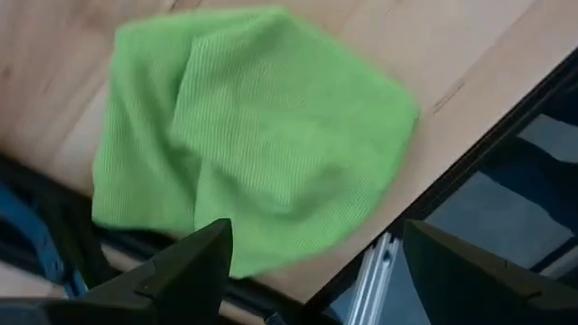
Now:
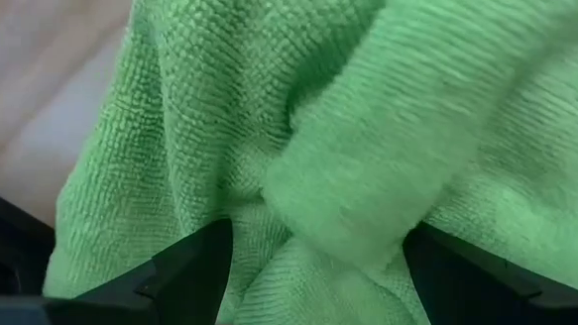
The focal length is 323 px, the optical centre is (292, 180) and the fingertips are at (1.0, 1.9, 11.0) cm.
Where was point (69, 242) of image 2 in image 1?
[102, 185]
